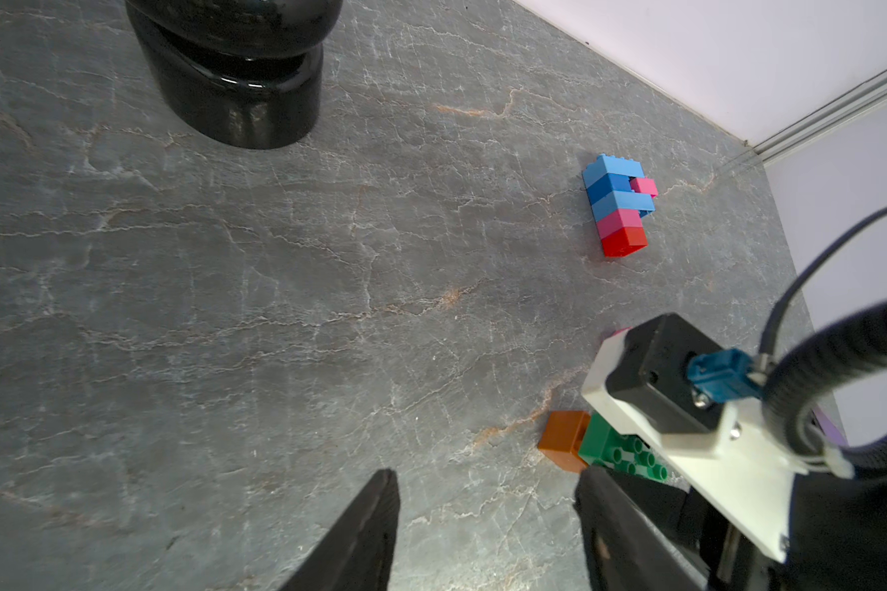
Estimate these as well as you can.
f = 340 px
1. L/R offset to the orange square brick at (x=563, y=434) from the tips in cm?
Right: 6.0 centimeters
2. Is the target, the light blue oblong lego brick at (x=633, y=201), left or right of where the fingers are?
Right
3. how far in front of the tool tip is the light blue oblong lego brick at (x=633, y=201), along the approach
[cm]
30.4 centimeters
4. Going 30 centimeters along the direction the fingers point: short of the orange square brick at (x=563, y=434) still? Write 1 for yes and 0 for no.
0
5. How far do you have to raise or lower the gripper, in its own frame, to point straight at the light blue oblong lego brick at (x=633, y=201) in cm?
Up: 0.9 centimeters
